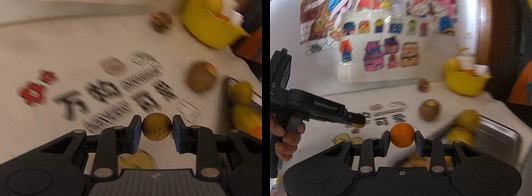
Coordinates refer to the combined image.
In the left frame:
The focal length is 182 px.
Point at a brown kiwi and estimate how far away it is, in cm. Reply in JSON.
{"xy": [200, 77], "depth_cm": 29.2}
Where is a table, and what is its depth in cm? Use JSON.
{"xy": [20, 58], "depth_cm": 17.2}
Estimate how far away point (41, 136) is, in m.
0.13
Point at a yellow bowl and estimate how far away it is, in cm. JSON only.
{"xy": [211, 23], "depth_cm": 43.6}
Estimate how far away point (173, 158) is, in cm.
19.3
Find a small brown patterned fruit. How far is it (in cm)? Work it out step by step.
Pixel: (161, 22)
Edge pixels: (150, 22), (172, 22)
Apparent size = 172 - 150 = 22 px
True size ≈ 5.0 cm
Distance = focal length * true size / apparent size = 182 * 5.0 / 22 = 41.4 cm
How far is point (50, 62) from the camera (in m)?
0.20
